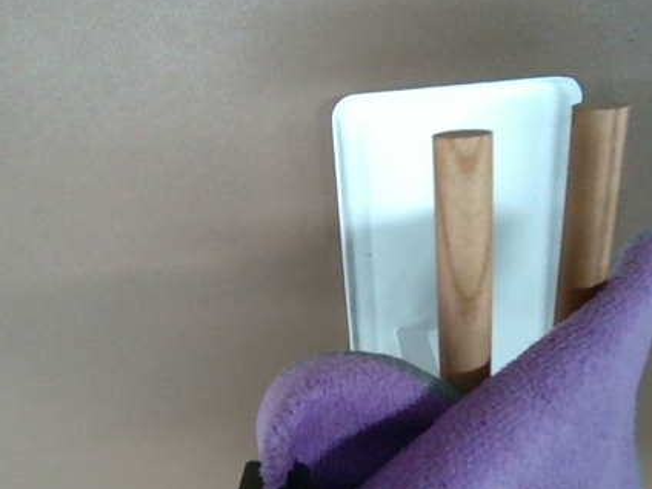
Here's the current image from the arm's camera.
* **distance camera to pixel 428,208:** 28 centimetres
* **pixel 386,320 depth beyond pixel 472,25:** 4 centimetres
* **pixel 628,319 range from camera:** 18 centimetres
* **pixel 59,375 vs pixel 558,282 farther:** Pixel 59,375
* **depth reading for pixel 266,159:** 28 centimetres
* **measured distance pixel 558,282 to pixel 472,25:** 12 centimetres
